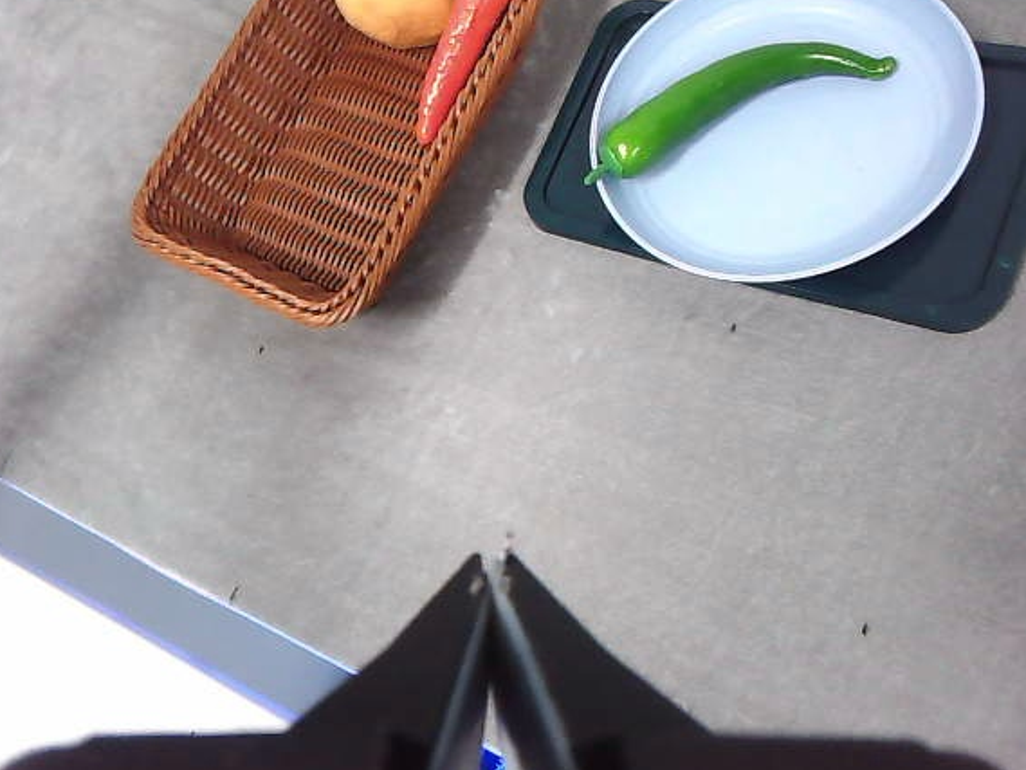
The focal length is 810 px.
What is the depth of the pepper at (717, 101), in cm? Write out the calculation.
Actual size ≈ 14.5 cm
Edge pixels: (598, 148), (852, 49)
Size in the image = sqrt((852 - 598)^2 + (148 - 49)^2) = 273 px
Distance from the camera = focal length * actual size / size in the image = 810 * 14.5 / 273 = 43.0 cm
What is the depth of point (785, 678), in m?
0.385
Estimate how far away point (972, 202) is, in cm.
41.7
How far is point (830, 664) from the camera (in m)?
0.380
